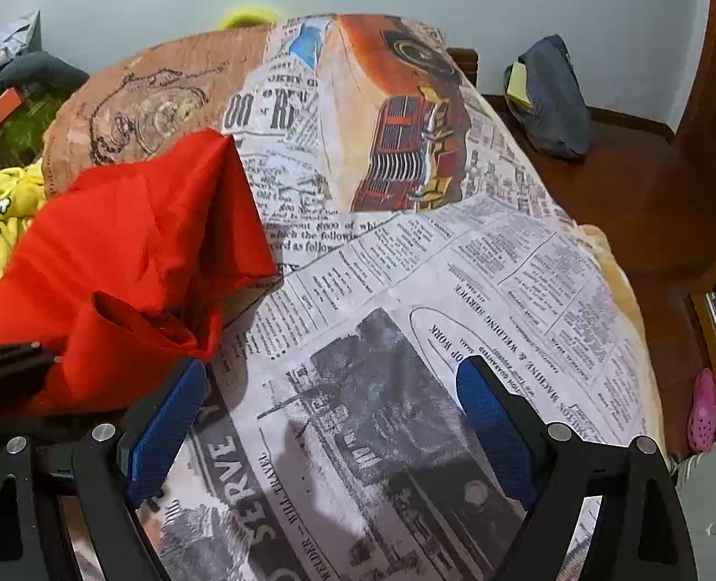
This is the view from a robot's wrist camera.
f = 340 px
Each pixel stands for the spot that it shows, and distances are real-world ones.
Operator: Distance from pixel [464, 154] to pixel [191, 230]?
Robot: 12.4 inches
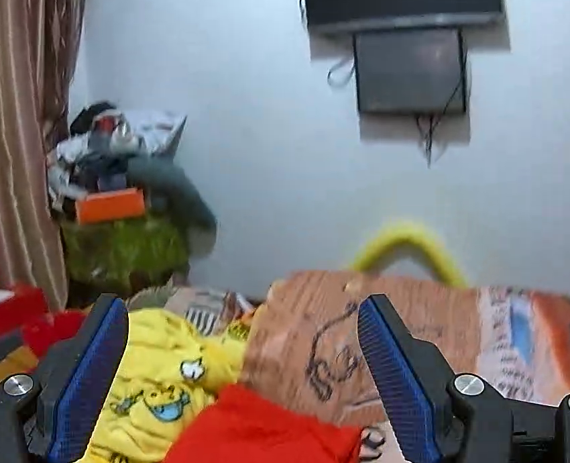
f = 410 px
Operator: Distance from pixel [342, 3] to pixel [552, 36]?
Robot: 30.9 inches
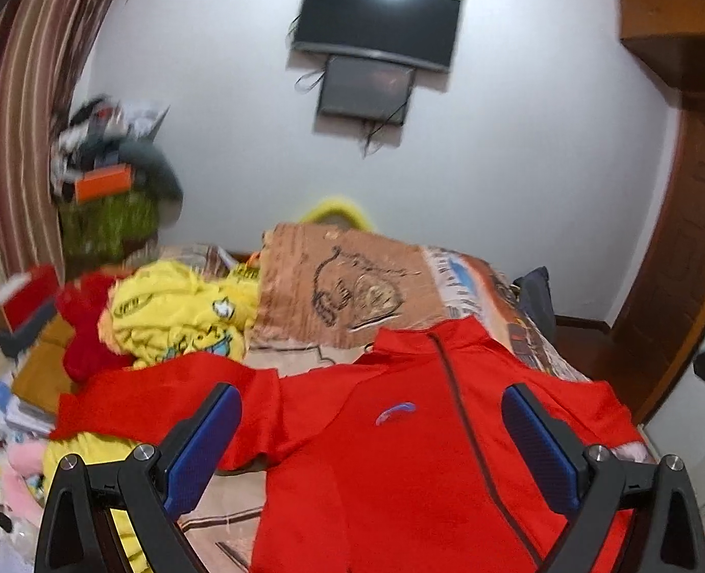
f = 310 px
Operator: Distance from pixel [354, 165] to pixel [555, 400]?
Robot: 51.2 inches
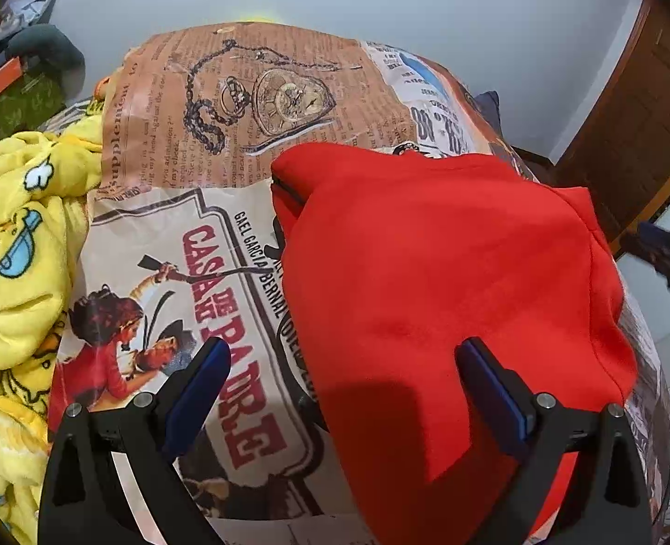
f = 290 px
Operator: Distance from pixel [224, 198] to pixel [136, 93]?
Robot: 7.4 inches
